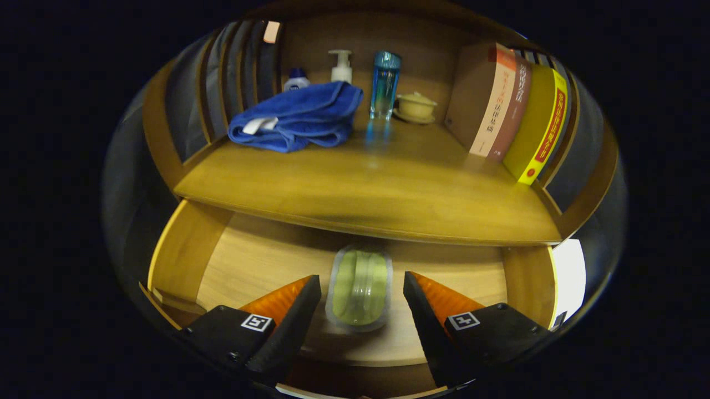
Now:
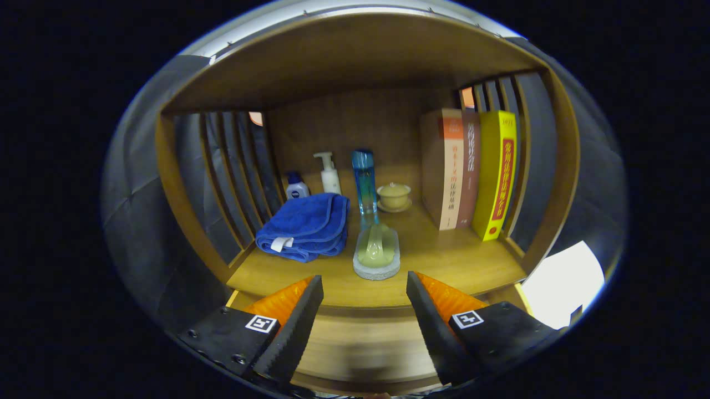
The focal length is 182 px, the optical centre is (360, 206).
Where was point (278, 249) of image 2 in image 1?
[252, 131]
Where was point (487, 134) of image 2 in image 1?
[538, 81]
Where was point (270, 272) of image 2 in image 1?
[233, 167]
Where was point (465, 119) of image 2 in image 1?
[518, 59]
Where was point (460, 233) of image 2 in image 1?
[490, 164]
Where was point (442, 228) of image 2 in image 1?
[473, 151]
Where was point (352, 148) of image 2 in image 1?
[377, 50]
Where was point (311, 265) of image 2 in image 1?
[294, 156]
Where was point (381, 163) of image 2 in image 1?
[407, 73]
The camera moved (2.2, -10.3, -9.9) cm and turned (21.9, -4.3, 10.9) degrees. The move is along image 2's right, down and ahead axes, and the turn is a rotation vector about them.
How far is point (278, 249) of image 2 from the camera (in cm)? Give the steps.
In image 1: (252, 131)
Lens distortion: too large to triangulate
Estimated depth ~ 32.3 cm
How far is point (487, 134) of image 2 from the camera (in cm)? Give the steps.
In image 1: (538, 81)
Lens distortion: too large to triangulate
Estimated depth ~ 25.4 cm
